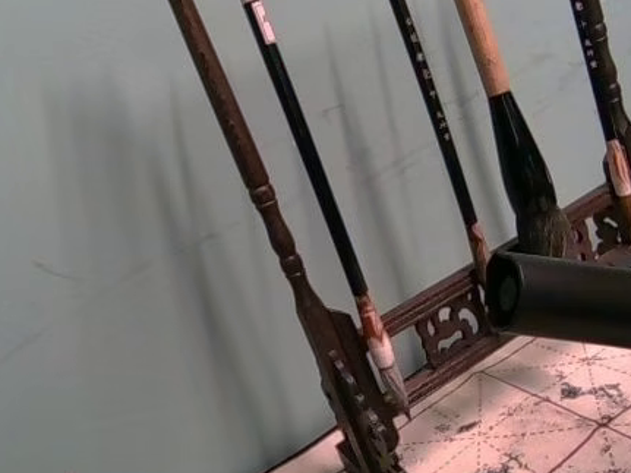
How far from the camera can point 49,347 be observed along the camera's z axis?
43.2 centimetres

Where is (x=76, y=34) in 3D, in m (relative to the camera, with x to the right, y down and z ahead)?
(-0.176, -0.149, 0.407)

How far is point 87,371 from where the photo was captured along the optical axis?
0.445 metres

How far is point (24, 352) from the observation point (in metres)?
0.425

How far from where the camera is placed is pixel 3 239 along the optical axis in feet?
1.336

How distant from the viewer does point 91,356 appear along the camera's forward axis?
0.446m

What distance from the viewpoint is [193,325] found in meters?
0.479

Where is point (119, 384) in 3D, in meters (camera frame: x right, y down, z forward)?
(-0.159, 0.120, 0.457)

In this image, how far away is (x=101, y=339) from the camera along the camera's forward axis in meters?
0.448

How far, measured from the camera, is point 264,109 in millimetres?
463

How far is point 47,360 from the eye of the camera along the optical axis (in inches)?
17.03
